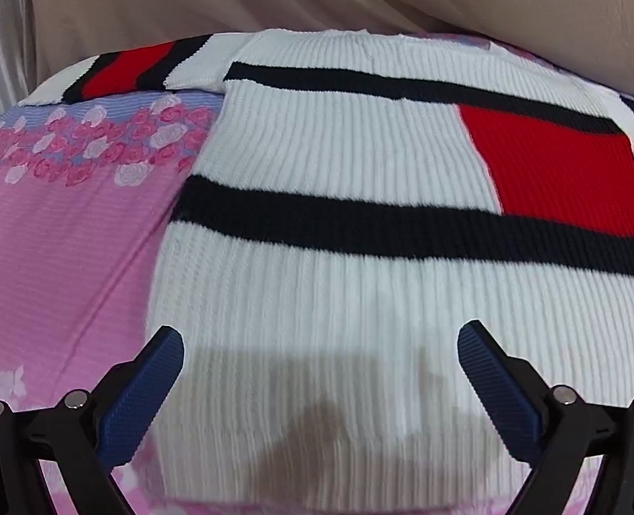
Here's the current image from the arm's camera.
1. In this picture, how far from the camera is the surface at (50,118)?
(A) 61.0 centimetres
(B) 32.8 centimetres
B
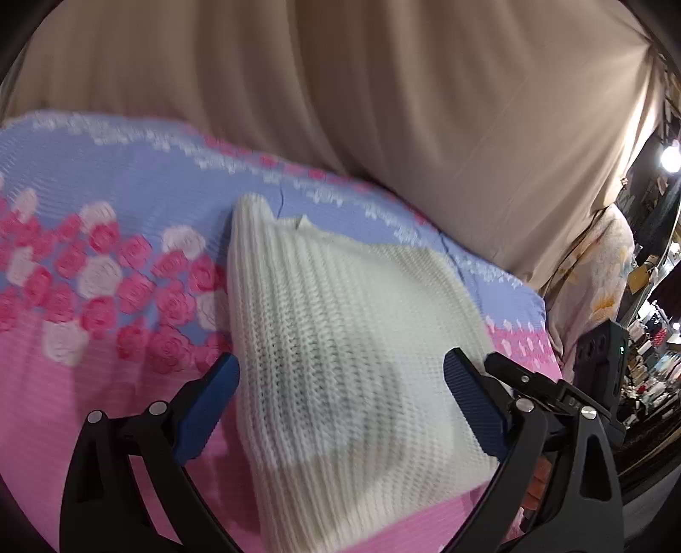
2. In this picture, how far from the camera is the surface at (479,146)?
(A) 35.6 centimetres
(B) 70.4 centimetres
A
